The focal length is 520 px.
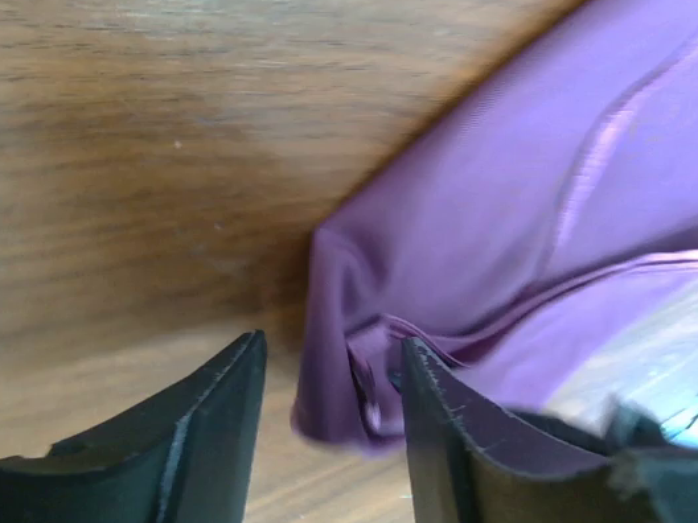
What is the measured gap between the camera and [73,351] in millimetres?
135

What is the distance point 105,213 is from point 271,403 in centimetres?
10.2

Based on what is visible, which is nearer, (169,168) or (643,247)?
(169,168)

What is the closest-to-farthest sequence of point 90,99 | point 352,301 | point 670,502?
1. point 670,502
2. point 90,99
3. point 352,301

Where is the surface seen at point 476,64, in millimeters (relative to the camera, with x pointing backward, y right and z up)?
(-142, 35, 55)

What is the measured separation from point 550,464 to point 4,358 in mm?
125

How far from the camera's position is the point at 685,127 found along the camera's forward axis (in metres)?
0.214

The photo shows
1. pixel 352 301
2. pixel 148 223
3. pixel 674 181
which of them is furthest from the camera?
pixel 674 181

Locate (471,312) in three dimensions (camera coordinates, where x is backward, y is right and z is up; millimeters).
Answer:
(-216, 51, -21)

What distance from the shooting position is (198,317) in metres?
0.149

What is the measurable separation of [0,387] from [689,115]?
0.261 m

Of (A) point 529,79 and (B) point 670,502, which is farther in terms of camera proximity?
(A) point 529,79

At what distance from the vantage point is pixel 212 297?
0.146 metres

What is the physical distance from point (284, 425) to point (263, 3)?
156mm

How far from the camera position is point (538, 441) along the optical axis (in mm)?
76

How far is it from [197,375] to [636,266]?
0.790ft

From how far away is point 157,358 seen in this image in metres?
0.151

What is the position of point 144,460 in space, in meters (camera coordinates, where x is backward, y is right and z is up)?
(-0.065, -0.026, -0.025)

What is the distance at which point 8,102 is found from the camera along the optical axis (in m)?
0.094

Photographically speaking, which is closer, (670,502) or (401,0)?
(670,502)

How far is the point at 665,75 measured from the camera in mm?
185

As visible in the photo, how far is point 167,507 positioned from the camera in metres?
0.073

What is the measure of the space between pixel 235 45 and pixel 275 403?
13.0cm
